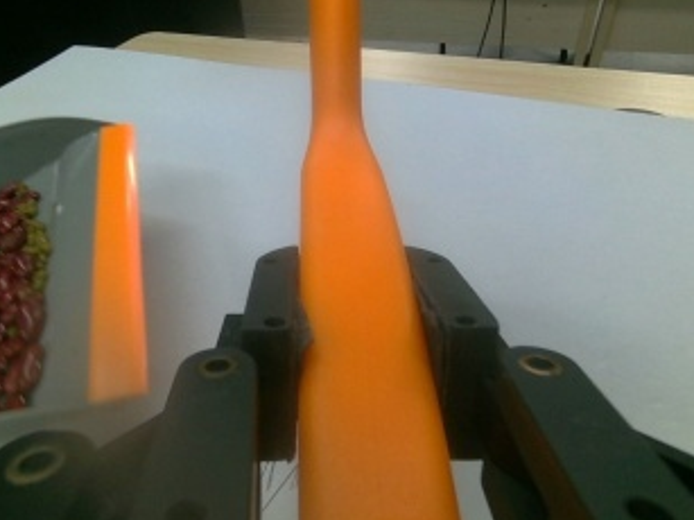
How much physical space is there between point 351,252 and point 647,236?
20.0 cm

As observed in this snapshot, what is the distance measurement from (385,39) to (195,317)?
143.1 cm

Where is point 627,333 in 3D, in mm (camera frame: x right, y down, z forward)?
(112, 29, 206)

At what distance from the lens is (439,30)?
138.3cm

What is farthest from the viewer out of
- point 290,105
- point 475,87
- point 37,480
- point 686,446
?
point 475,87

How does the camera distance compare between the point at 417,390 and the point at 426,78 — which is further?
the point at 426,78

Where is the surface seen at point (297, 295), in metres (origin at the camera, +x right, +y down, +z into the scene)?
(-0.010, 0.007, 0.093)

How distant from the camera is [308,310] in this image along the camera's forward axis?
91 millimetres

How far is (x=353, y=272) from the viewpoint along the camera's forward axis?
96mm

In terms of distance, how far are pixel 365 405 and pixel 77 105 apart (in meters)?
0.443

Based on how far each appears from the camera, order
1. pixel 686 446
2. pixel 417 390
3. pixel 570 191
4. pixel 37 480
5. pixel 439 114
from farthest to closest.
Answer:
pixel 439 114
pixel 570 191
pixel 686 446
pixel 417 390
pixel 37 480

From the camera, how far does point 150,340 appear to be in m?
0.221

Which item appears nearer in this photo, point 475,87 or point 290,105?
point 290,105

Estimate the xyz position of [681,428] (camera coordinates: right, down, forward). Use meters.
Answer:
(0.114, 0.058, 0.178)

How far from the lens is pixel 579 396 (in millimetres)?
66

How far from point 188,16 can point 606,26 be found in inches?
39.75

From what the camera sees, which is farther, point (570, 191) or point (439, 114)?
point (439, 114)

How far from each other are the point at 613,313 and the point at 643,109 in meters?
0.215

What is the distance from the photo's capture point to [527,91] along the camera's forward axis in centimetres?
39.1

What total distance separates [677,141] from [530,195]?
0.099 m

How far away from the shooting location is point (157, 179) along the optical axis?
12.46 inches

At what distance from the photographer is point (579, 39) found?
1.292 metres

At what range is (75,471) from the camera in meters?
0.053
